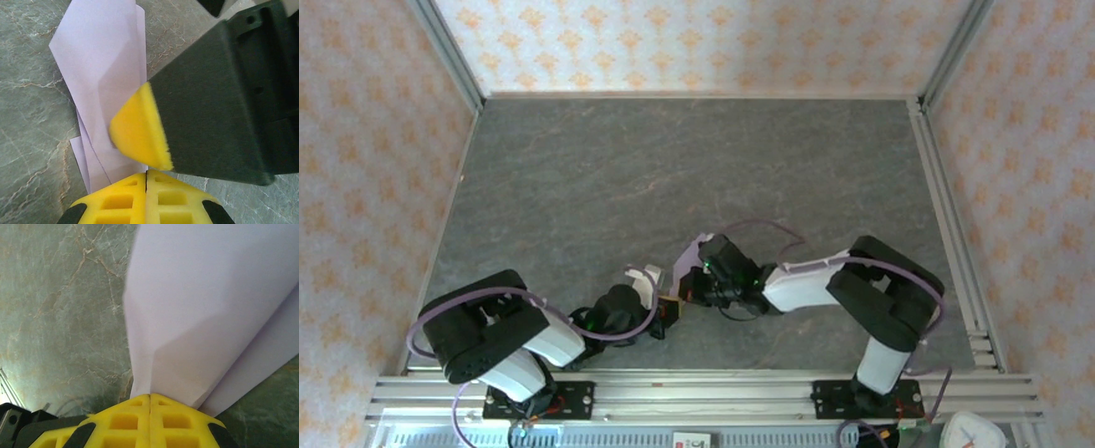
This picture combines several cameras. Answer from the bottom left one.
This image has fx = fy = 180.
In this image, the depth of pixel (101, 272) is roughly 12 cm.
In the depth comparison of the paper located at (210, 303) and pixel (82, 336), the closer one is the paper located at (210, 303).
The estimated distance from the desk located at (60, 303) to the paper located at (210, 303) is 15 cm.
